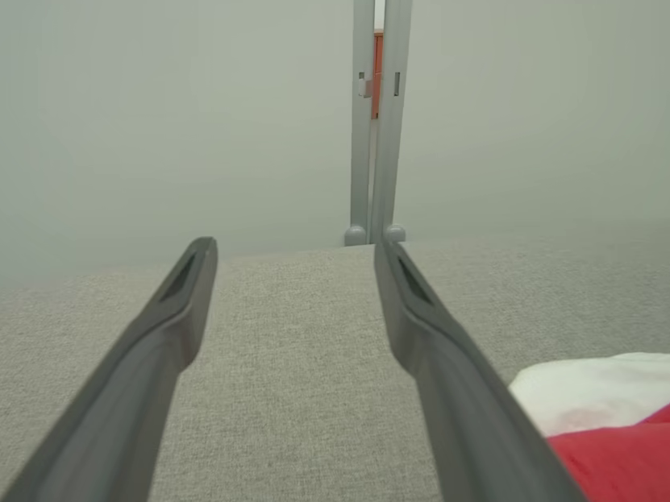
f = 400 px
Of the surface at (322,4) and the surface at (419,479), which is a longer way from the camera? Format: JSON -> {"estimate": "surface at (322,4)"}
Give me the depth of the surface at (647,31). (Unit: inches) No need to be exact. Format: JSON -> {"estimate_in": 25}
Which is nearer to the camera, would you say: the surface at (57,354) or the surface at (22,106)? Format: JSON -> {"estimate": "surface at (57,354)"}
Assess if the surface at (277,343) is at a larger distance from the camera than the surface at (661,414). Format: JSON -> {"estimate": true}
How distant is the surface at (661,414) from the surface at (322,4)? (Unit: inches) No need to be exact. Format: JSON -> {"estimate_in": 23}
